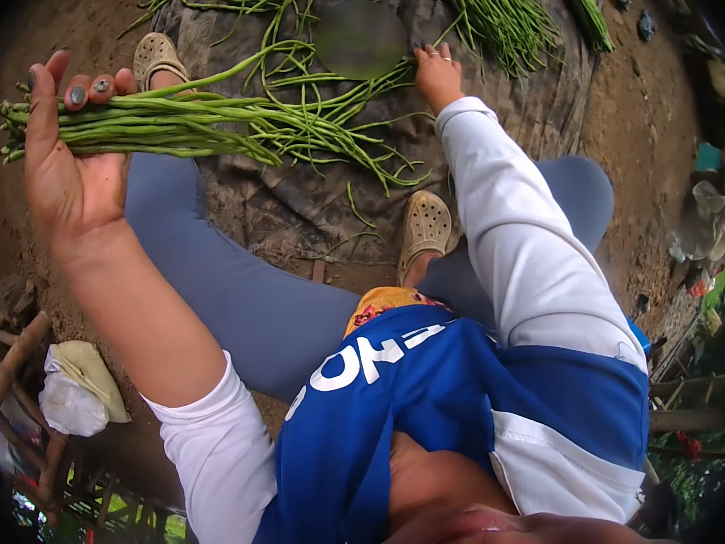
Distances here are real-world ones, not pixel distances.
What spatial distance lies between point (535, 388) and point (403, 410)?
0.322 ft

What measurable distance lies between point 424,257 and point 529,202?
0.366 m

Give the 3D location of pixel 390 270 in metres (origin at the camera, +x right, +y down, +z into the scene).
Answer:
(0.069, -0.004, 0.684)

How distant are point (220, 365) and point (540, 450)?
0.268 meters

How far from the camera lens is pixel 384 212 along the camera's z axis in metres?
0.606

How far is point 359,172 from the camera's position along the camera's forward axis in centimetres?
56.3

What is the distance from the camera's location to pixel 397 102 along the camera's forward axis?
0.490 metres

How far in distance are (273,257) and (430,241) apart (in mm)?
348

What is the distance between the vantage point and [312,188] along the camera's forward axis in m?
0.558

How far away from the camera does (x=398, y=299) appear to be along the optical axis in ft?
1.282

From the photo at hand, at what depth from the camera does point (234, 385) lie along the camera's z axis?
24.7 cm

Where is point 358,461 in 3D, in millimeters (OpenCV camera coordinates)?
(-3, 132, 161)

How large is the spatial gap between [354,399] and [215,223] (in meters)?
0.515

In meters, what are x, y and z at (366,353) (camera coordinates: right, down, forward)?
(0.004, 0.080, 0.265)

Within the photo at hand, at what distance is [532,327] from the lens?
0.168 metres

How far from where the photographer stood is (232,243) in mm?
288

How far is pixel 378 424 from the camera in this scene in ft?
0.601
